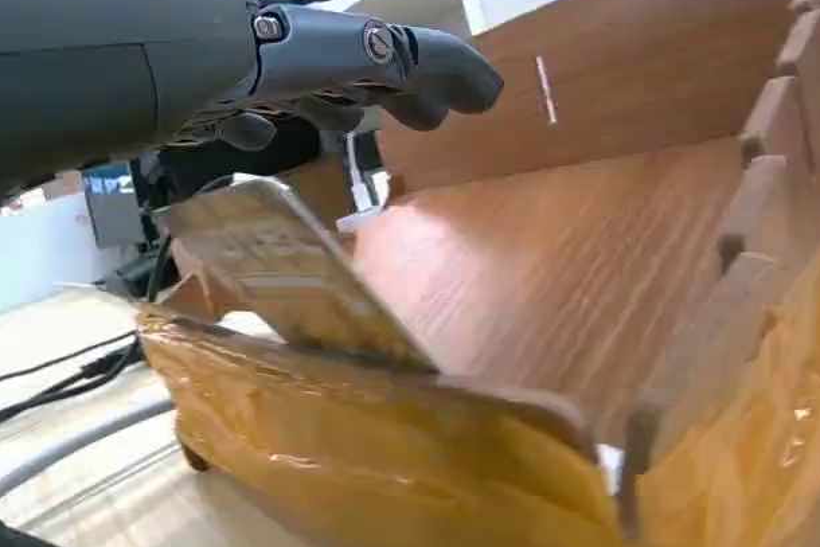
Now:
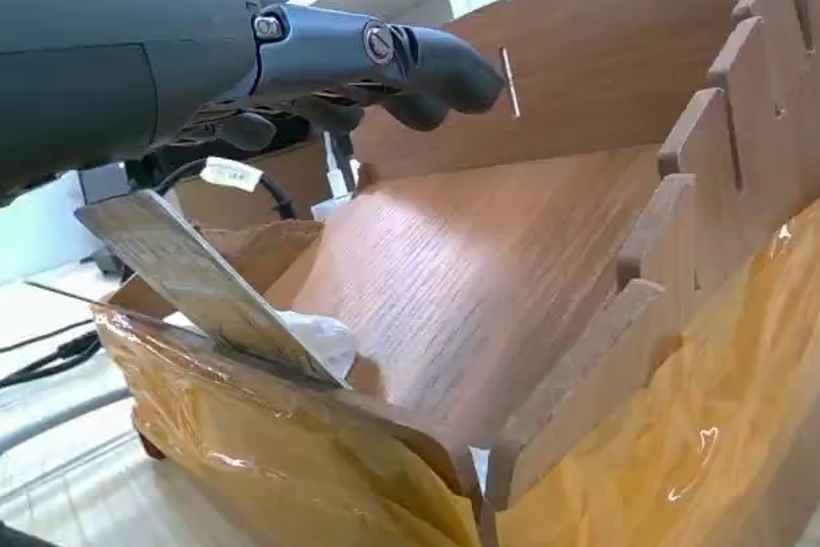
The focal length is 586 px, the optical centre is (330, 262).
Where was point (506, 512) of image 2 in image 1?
[645, 476]
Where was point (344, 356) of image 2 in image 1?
hidden
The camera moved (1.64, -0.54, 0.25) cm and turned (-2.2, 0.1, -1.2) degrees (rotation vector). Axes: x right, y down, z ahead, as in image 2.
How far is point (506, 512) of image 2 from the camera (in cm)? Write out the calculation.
In image 1: (645, 476)
Lens distortion: small
With the camera's turn undone = (645, 476) rotated by (2.2, -0.1, 1.2) degrees = (635, 457)
Parallax in x = 635 - 506 = 129 px
Pixels from centre = 635 - 330 = 305 px
Depth = (focal length · move right - pixels from centre · move ahead) / parallax = (586 · 1.64 - 305 · 0.25) / 129 = (961.04 - 76.25) / 129 = 884.79 / 129 = 6.9 cm
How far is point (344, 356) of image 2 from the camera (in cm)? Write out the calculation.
In image 1: hidden, so can't triangulate
Estimated depth ≈ 18.4 cm
